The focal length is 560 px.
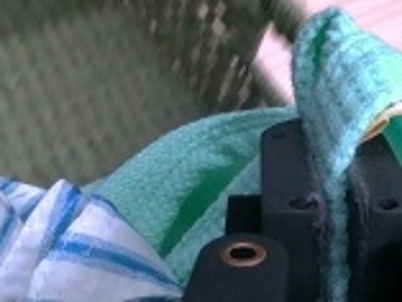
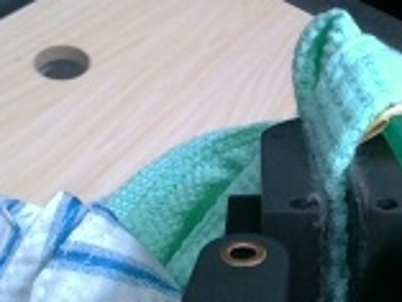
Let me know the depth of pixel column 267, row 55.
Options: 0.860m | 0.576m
0.576m
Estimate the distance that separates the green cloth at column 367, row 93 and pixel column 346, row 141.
0.010m
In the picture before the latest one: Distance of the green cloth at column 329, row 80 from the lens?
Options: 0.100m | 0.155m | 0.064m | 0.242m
0.100m
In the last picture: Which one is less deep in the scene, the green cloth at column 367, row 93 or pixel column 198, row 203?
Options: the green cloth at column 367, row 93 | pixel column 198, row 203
the green cloth at column 367, row 93
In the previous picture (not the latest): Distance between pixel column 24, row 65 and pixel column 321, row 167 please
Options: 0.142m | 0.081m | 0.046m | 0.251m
0.251m
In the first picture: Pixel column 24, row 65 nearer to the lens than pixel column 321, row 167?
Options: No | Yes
No
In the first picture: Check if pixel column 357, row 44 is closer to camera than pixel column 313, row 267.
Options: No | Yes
No
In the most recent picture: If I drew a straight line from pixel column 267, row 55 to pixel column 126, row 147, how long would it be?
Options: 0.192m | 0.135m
0.192m
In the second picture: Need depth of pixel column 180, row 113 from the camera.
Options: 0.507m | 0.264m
0.507m
